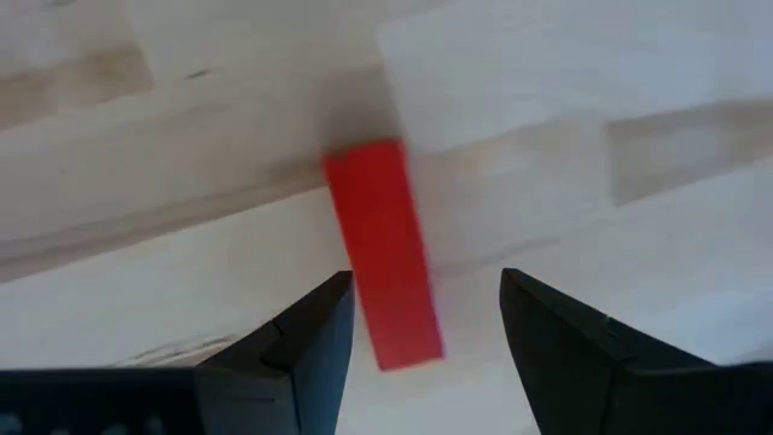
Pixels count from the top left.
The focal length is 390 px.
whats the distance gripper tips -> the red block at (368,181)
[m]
Distance is 0.037 metres.

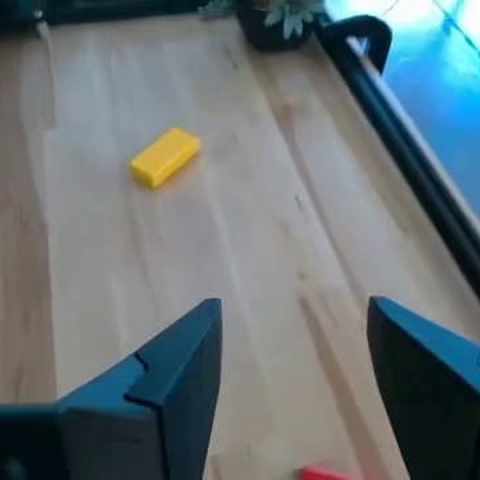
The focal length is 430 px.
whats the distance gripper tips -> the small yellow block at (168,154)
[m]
Distance is 0.309 metres.

